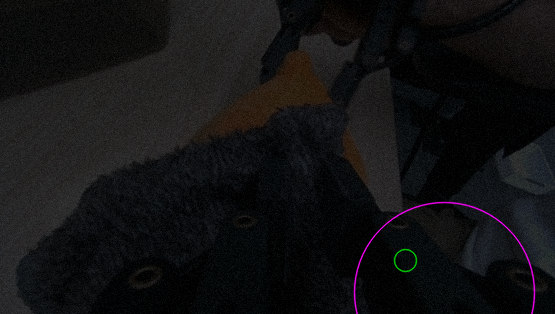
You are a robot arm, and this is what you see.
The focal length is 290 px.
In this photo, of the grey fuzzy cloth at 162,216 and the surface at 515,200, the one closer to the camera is the grey fuzzy cloth at 162,216.
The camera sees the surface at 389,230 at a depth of 67 millimeters.
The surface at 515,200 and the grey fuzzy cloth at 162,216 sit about 420 millimeters from each other.
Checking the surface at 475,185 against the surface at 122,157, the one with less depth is the surface at 122,157.
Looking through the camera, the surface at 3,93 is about 227 millimeters away.
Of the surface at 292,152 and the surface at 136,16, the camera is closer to the surface at 292,152.
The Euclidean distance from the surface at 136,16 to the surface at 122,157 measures 137 millimeters.
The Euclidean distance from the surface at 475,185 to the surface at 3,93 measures 1532 millimeters.
